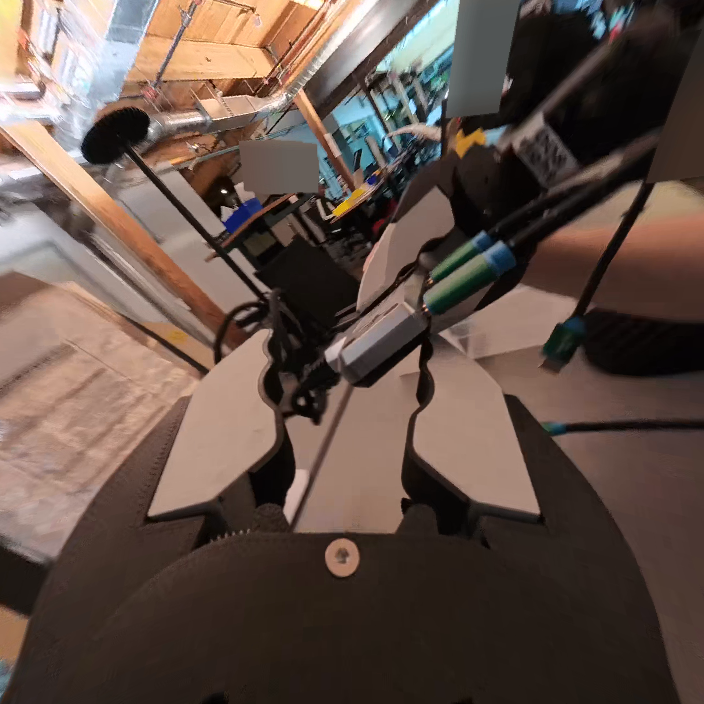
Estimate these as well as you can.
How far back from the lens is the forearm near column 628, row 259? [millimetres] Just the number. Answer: 260
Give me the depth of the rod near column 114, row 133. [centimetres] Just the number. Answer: 156.1
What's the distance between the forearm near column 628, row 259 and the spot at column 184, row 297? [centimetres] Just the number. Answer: 317.7
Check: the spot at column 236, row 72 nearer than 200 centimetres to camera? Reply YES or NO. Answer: NO
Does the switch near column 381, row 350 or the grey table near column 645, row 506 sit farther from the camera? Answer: grey table
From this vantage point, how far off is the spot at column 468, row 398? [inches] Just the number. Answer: 3.5
